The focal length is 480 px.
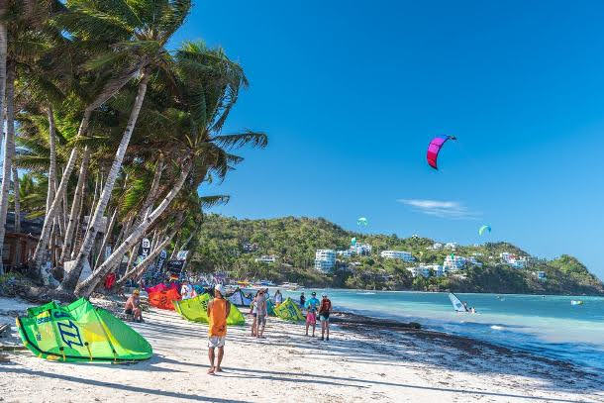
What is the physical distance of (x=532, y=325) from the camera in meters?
38.9

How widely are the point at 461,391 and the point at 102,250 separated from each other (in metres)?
17.7

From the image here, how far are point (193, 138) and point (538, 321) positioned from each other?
133 feet

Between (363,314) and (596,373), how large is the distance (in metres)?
26.3

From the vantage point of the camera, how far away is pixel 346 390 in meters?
8.12

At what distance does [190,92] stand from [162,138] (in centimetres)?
192

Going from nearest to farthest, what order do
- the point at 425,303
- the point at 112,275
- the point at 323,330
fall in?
the point at 323,330, the point at 112,275, the point at 425,303

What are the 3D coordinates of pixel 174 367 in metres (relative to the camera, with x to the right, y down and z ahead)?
(-2.18, 2.85, 8.20)

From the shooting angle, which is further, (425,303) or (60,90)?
(425,303)

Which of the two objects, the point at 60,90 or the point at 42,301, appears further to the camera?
the point at 60,90

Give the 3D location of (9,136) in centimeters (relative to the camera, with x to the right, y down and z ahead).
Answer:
(-902, -201, 1477)

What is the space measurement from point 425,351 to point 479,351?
338cm

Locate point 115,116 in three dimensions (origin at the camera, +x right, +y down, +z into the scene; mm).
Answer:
(-7249, -3307, 18609)

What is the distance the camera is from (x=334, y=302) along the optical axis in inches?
2571

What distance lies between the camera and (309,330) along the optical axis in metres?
19.3

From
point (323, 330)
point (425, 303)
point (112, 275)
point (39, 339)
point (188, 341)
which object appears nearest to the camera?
point (39, 339)

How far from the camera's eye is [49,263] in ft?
60.5

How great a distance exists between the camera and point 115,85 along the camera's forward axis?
1434 cm

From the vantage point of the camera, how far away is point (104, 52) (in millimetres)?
14641

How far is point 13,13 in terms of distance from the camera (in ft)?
41.0

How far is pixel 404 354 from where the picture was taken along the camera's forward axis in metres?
14.9

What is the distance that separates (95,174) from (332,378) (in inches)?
805

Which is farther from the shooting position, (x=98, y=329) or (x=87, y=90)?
(x=87, y=90)
